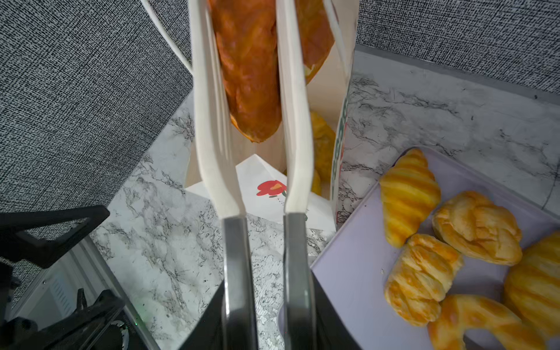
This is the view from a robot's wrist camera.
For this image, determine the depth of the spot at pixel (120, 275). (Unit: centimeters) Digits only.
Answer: 44.2
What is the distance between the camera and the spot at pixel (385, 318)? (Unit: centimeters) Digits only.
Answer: 28.7
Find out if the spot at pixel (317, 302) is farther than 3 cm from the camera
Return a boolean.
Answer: true
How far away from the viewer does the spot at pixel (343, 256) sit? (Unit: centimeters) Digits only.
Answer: 32.6
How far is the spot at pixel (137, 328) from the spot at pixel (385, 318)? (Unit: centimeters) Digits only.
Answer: 45.8
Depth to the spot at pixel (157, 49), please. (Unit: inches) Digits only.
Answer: 20.2
